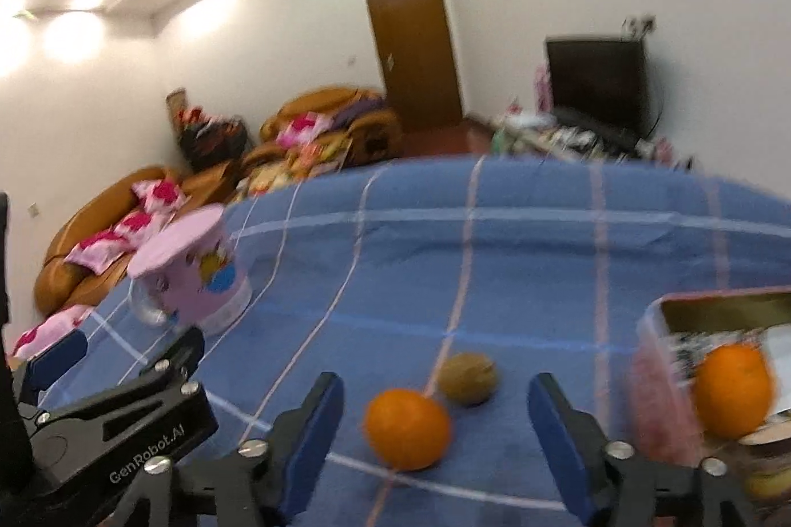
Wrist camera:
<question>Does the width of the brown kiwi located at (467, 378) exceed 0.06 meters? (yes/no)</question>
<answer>no</answer>
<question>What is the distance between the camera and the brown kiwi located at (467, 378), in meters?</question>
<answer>0.158 meters</answer>
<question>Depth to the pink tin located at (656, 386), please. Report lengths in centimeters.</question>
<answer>11.9 centimeters</answer>
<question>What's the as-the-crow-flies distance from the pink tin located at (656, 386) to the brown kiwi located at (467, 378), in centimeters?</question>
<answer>8.5 centimeters</answer>
